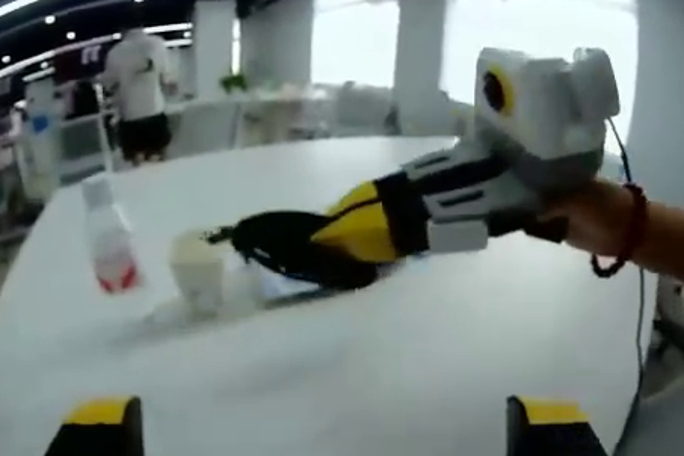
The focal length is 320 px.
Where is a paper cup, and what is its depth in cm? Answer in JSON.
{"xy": [197, 271], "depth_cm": 30.3}
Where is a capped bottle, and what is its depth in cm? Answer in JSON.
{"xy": [106, 231], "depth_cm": 24.3}
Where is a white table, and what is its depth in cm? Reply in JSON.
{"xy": [325, 411], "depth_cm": 25.2}
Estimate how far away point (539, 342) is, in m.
0.317
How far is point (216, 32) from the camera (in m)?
4.279
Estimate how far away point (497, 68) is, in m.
0.119
